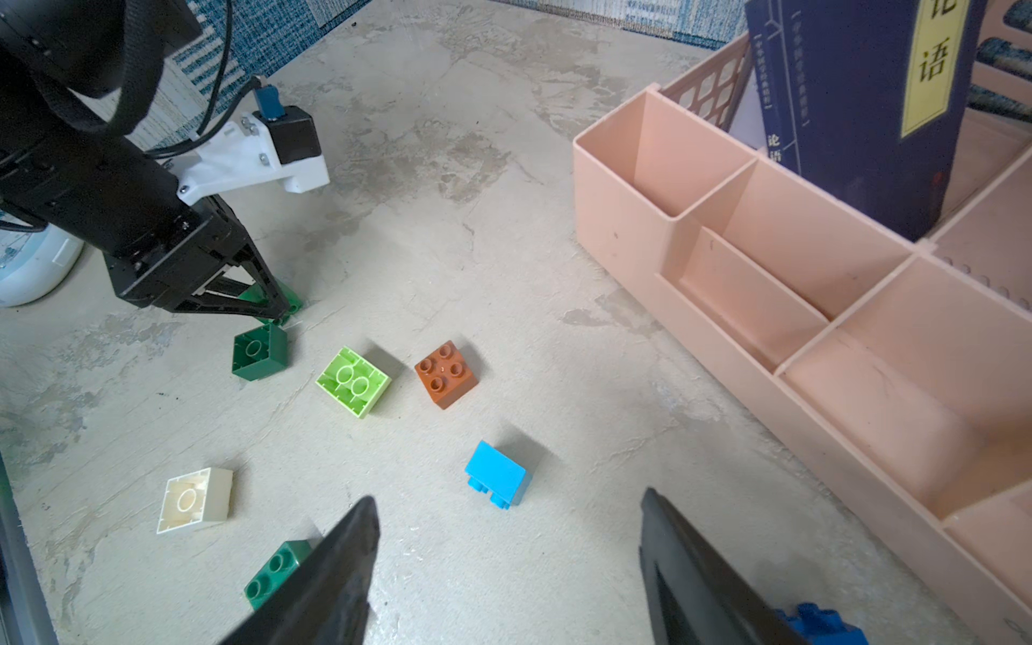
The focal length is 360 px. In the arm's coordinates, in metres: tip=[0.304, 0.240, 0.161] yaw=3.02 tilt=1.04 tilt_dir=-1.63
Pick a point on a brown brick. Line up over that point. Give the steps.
Brown brick: pixel (445, 374)
Where the gripper would land: (539, 549)
Offset right in the image: about -0.060 m
Offset up in the image: about 0.097 m
Image right, in the arm's axes = (cos(yaw), sin(yaw)) = (cos(3.02), sin(3.02)) = (-0.993, 0.121)
Image up, in the arm's axes = (-sin(yaw), cos(yaw)) = (-0.121, -0.993)
Move = offset right * image right + offset up * image up = -0.060 * (-0.993, 0.121) + 0.097 * (-0.121, -0.993) = (0.048, -0.104) m
New position = tip + move = (0.304, 0.240) + (0.048, -0.104) = (0.352, 0.136) m
Length of the move = sqrt(0.048^2 + (-0.104)^2) = 0.115 m
Lined up before moving (within 0.02 m)? 0.115 >= 0.02, so no
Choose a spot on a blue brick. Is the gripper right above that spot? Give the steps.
Blue brick: pixel (496, 474)
Where the gripper would land: (539, 549)
Offset right in the image: about -0.021 m
Offset up in the image: about 0.034 m
Image right, in the arm's axes = (cos(yaw), sin(yaw)) = (cos(3.02), sin(3.02)) = (-0.993, 0.121)
Image up, in the arm's axes = (-sin(yaw), cos(yaw)) = (-0.121, -0.993)
Move = offset right * image right + offset up * image up = -0.021 * (-0.993, 0.121) + 0.034 * (-0.121, -0.993) = (0.017, -0.036) m
New position = tip + move = (0.304, 0.240) + (0.017, -0.036) = (0.321, 0.204) m
Length of the move = sqrt(0.017^2 + (-0.036)^2) = 0.040 m
Lined up (within 0.02 m)? 0.040 >= 0.02, so no
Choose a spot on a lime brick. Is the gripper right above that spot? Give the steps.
Lime brick: pixel (352, 380)
Where the gripper would land: (539, 549)
Offset right in the image: about -0.129 m
Offset up in the image: about 0.096 m
Image right, in the arm's axes = (cos(yaw), sin(yaw)) = (cos(3.02), sin(3.02)) = (-0.993, 0.121)
Image up, in the arm's axes = (-sin(yaw), cos(yaw)) = (-0.121, -0.993)
Move = offset right * image right + offset up * image up = -0.129 * (-0.993, 0.121) + 0.096 * (-0.121, -0.993) = (0.116, -0.111) m
New position = tip + move = (0.304, 0.240) + (0.116, -0.111) = (0.420, 0.129) m
Length of the move = sqrt(0.116^2 + (-0.111)^2) = 0.161 m
Lined up (within 0.02 m)? 0.161 >= 0.02, so no
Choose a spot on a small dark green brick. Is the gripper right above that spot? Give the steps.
Small dark green brick: pixel (259, 352)
Where the gripper would land: (539, 549)
Offset right in the image: about -0.213 m
Offset up in the image: about 0.123 m
Image right, in the arm's axes = (cos(yaw), sin(yaw)) = (cos(3.02), sin(3.02)) = (-0.993, 0.121)
Image up, in the arm's axes = (-sin(yaw), cos(yaw)) = (-0.121, -0.993)
Move = offset right * image right + offset up * image up = -0.213 * (-0.993, 0.121) + 0.123 * (-0.121, -0.993) = (0.197, -0.148) m
New position = tip + move = (0.304, 0.240) + (0.197, -0.148) = (0.501, 0.092) m
Length of the move = sqrt(0.197^2 + (-0.148)^2) = 0.246 m
Lined up (within 0.02 m)? 0.246 >= 0.02, so no
